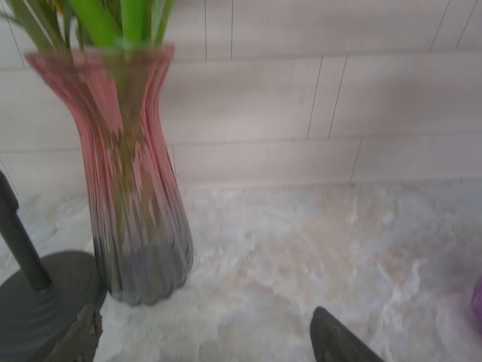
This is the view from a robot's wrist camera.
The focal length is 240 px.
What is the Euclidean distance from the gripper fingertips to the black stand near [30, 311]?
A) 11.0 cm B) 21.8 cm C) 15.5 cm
B)
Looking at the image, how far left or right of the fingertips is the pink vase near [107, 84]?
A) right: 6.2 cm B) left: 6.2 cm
B)
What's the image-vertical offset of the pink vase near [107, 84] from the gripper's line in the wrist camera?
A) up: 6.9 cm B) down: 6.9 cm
A)
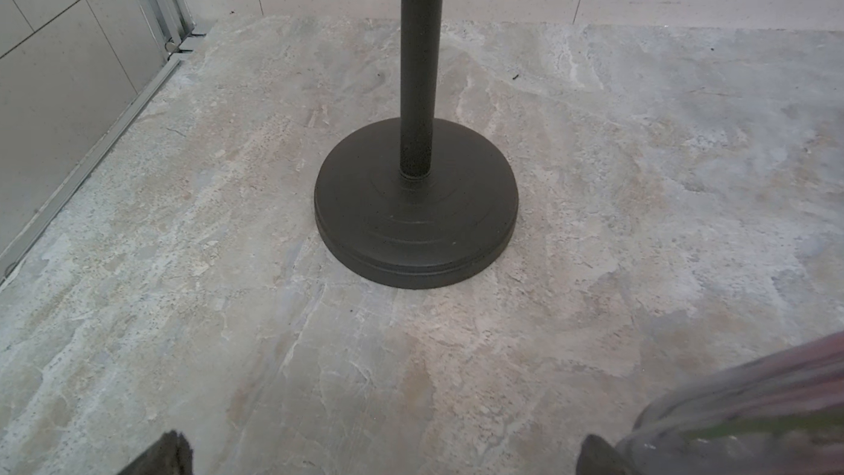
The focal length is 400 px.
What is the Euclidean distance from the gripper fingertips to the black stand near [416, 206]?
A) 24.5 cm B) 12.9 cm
B)
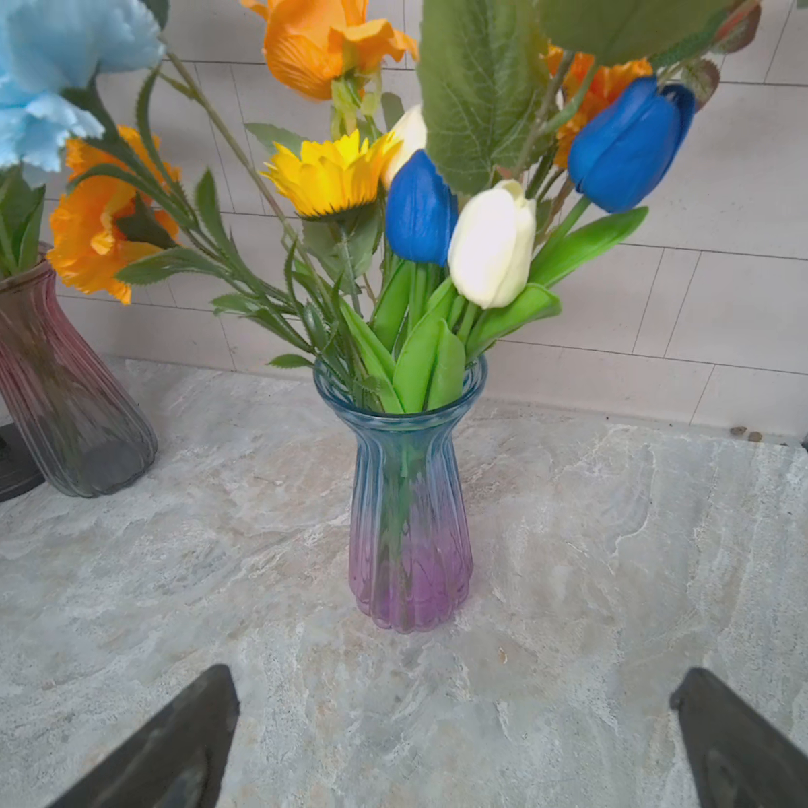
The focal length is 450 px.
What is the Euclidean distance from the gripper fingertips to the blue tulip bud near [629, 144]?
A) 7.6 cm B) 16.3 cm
B)
